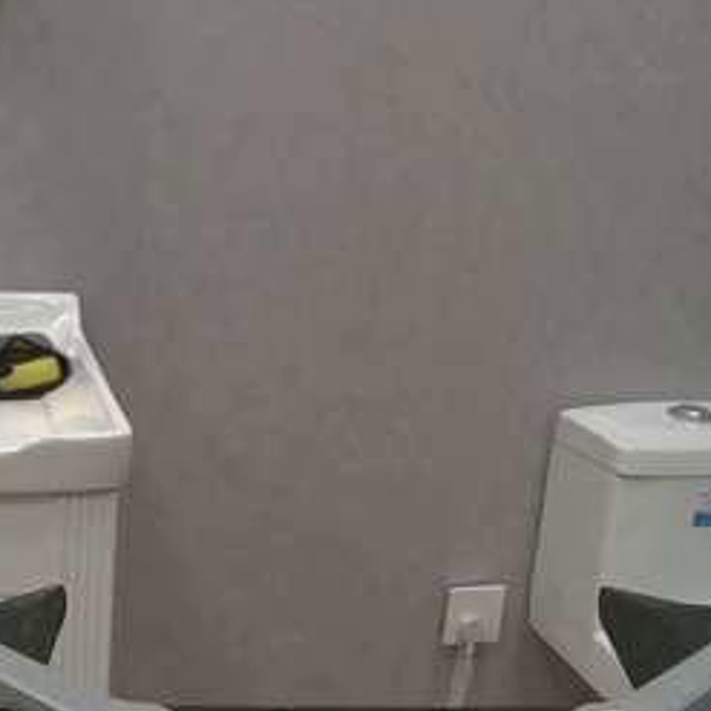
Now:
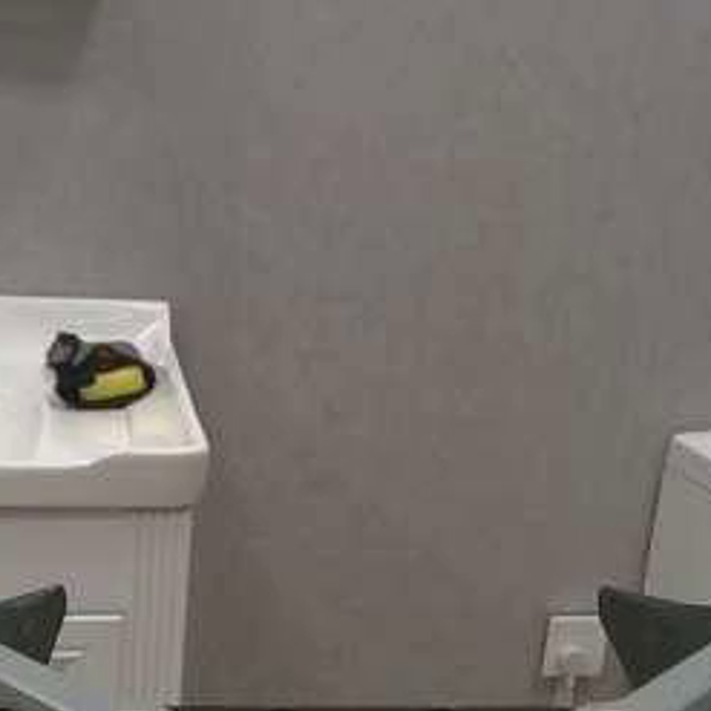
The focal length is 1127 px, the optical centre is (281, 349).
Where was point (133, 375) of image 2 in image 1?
[48, 365]
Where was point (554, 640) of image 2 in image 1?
[453, 610]
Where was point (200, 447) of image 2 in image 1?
[123, 431]
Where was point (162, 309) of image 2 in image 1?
[71, 300]
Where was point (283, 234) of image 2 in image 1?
[188, 225]
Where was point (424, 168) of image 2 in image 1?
[323, 160]
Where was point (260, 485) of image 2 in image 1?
[170, 470]
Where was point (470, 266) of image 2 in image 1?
[368, 254]
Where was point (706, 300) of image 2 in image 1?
[589, 283]
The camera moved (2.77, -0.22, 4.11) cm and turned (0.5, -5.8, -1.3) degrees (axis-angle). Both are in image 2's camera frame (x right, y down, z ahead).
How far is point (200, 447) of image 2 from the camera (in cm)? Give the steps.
Match in image 1: (123, 431)
Lens distortion: small
With the camera's turn undone = (123, 431) rotated by (-0.5, 5.8, 1.3) degrees = (236, 438)
Parallax in x = 236 - 200 = 36 px
Pixels from centre = 236 - 281 = -45 px
Depth = (focal length * move right - pixels from centre * move ahead) / parallax = (1127 * 2.77 - (-45) * 4.11) / 36 = (3121.79 - (-184.95)) / 36 = 3306.74 / 36 = 91.9 cm
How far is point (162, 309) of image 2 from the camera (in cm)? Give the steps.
Match in image 1: (71, 300)
Lens distortion: small
With the camera's turn undone = (71, 300) rotated by (-0.5, 5.8, 1.3) degrees = (188, 307)
Parallax in x = 188 - 162 = 26 px
Pixels from centre = 188 - 281 = -93 px
Depth = (focal length * move right - pixels from centre * move ahead) / parallax = (1127 * 2.77 - (-93) * 4.11) / 26 = (3121.79 - (-382.23)) / 26 = 3504.02 / 26 = 134.8 cm
